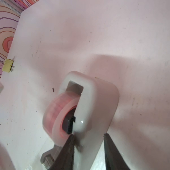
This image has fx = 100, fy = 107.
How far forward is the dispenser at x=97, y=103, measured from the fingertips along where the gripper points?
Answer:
Ignoring sideways offset, the dispenser at x=97, y=103 is ahead of the fingertips along the tool axis by 10 mm.
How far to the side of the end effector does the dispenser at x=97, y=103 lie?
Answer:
Taken left-right from the claw, the dispenser at x=97, y=103 is located 5 mm to the right.
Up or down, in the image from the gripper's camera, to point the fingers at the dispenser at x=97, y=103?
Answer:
For the jaws to point directly at the dispenser at x=97, y=103, the camera frame direction is up.
